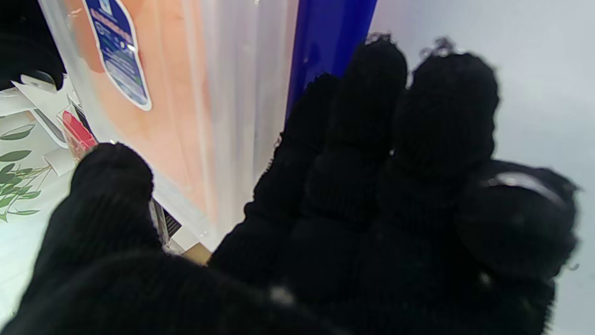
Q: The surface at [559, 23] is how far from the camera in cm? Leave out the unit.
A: 10.1
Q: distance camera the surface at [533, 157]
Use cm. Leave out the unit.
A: 12.8
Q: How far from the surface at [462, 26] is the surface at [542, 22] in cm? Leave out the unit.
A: 2.4
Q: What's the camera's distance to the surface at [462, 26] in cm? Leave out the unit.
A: 11.8
